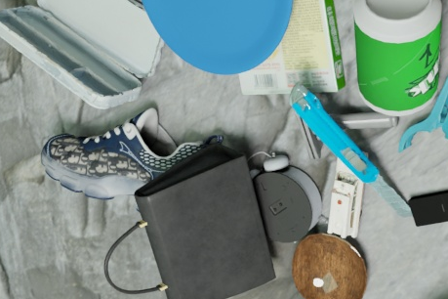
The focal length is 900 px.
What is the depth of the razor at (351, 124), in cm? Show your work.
Edge pixels: (311, 154), (400, 118)
Real size parallel to the image plane ≈ 11.1 cm
Size in pixels = √((400 − 311)² + (154 − 118)²) = 96 px
Depth = focal length × real size / size in pixels = 900 × 11.1 / 96 = 104.1 cm
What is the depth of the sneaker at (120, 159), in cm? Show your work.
Edge pixels: (59, 183), (222, 136)
Real size parallel to the image plane ≈ 22.6 cm
Size in pixels = √((222 − 59)² + (183 − 136)²) = 170 px
Depth = focal length × real size / size in pixels = 900 × 22.6 / 170 = 119.6 cm
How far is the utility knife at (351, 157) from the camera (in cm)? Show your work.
Edge pixels: (293, 86), (406, 216)
Real size parallel to the image plane ≈ 19.7 cm
Size in pixels = √((406 − 293)² + (216 − 86)²) = 172 px
Depth = focal length × real size / size in pixels = 900 × 19.7 / 172 = 103.1 cm
